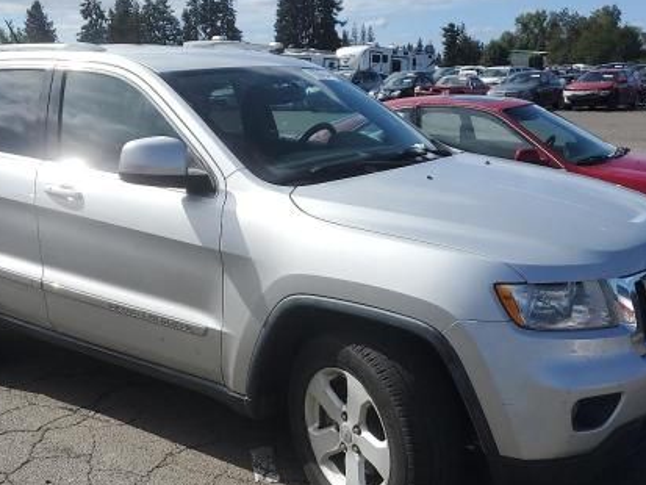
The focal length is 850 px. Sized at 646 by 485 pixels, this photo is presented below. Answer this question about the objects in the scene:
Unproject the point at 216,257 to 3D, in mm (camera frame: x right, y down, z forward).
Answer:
(-432, 60, 3427)

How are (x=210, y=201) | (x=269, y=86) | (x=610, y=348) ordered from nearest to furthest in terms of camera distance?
(x=610, y=348) → (x=210, y=201) → (x=269, y=86)

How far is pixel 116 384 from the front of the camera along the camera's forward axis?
15.8ft

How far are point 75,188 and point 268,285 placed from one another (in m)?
1.22

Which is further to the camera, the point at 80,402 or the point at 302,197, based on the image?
the point at 80,402

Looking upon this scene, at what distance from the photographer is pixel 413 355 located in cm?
300

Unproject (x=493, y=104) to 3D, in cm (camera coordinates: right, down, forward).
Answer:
(151, -123, 775)

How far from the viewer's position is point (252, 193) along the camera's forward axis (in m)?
3.40

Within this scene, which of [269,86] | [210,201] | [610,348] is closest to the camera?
[610,348]

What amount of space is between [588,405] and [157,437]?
2.17 meters

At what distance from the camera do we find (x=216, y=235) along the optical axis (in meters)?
3.42

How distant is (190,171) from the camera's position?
353 centimetres

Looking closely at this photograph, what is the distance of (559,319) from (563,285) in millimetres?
116

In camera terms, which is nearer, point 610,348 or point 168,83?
point 610,348

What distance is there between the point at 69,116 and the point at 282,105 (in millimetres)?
1038

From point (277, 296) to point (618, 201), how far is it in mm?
1498

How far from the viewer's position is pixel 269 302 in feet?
10.7

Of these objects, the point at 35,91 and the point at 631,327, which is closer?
the point at 631,327

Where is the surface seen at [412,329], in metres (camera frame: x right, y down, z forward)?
(0.30, 0.29, 2.87)

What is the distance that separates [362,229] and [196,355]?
0.99m

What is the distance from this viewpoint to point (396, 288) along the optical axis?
2.90m

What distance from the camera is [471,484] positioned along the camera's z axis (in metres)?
3.71

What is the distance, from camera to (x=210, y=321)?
349 cm
